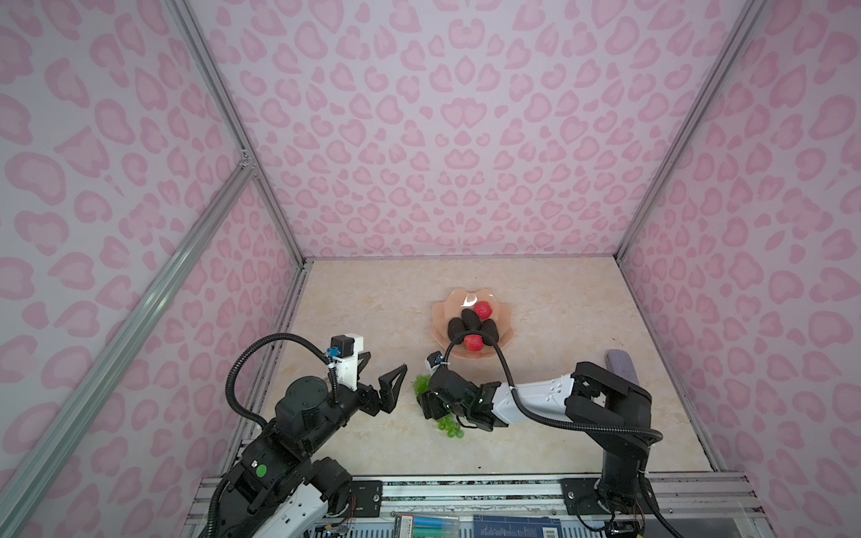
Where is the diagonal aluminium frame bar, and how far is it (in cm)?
(243, 166), 92.1 cm
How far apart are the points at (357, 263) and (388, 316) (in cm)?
27.9
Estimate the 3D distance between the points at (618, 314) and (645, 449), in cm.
68.8
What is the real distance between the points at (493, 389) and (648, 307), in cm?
76.1
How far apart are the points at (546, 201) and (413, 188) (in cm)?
43.2
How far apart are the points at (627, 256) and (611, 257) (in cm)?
5.0
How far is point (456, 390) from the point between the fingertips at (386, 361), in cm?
15.2
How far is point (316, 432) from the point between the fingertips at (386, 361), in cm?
18.9
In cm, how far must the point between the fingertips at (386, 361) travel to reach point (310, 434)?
19.7
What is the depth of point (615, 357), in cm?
94.1
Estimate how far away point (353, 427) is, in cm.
85.5
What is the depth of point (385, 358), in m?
0.974
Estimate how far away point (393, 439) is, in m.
0.838
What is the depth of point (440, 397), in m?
0.702
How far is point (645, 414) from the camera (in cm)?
48.3
